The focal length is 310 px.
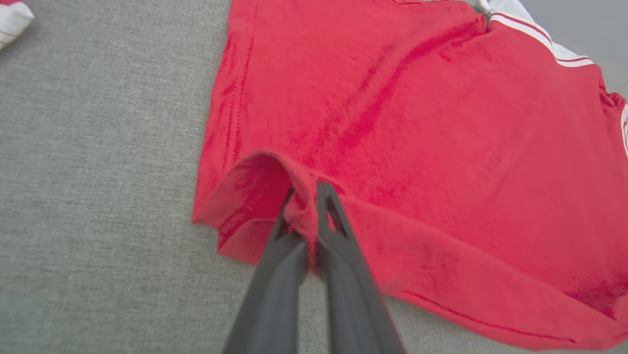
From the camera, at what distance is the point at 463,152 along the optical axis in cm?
21.6

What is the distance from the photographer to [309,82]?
196 mm

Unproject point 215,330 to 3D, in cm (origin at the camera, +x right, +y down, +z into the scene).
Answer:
(-4.4, 6.8, 13.5)

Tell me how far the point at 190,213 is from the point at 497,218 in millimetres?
196

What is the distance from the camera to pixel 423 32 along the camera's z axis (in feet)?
0.79

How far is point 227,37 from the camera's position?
189 millimetres

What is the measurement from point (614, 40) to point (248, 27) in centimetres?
91.3

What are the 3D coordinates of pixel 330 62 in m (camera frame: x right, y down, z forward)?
(0.011, -0.079, 0.207)

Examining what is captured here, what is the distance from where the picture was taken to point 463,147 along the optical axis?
0.716 ft

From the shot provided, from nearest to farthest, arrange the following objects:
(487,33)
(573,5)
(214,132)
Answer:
(214,132) → (487,33) → (573,5)

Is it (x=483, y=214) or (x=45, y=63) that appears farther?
(x=483, y=214)

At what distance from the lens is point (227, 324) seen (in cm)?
13.7

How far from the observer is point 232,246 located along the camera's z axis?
14.3cm

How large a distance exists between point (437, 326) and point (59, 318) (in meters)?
0.18

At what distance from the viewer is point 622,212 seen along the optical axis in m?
0.25

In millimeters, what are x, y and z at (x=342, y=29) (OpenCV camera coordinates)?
(21, -110, 223)

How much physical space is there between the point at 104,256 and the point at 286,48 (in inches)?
6.14

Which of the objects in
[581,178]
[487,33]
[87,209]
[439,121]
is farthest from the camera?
[487,33]

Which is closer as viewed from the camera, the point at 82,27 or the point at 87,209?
the point at 87,209

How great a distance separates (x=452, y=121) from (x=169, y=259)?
208 millimetres

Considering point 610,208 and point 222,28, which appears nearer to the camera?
point 222,28

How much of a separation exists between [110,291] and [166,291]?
2.2cm

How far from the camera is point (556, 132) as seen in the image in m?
0.26
